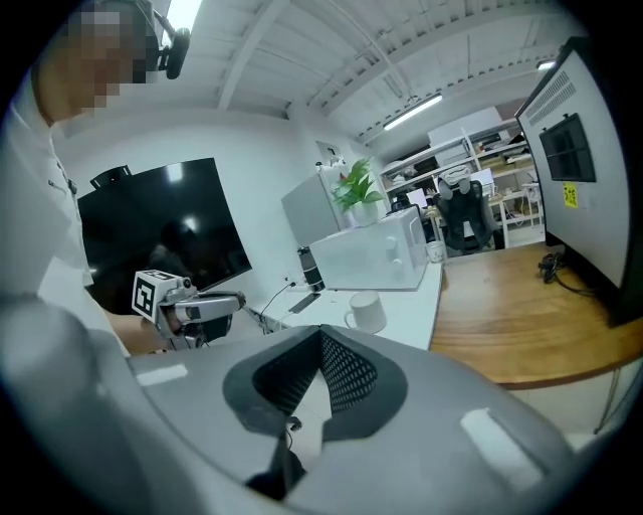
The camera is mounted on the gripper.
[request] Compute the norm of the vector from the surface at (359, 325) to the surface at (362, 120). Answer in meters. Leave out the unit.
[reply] 3.57
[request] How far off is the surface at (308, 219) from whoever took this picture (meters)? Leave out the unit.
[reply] 1.26
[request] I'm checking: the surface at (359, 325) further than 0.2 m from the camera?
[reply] yep
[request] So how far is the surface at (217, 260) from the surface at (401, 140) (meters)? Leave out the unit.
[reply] 4.23
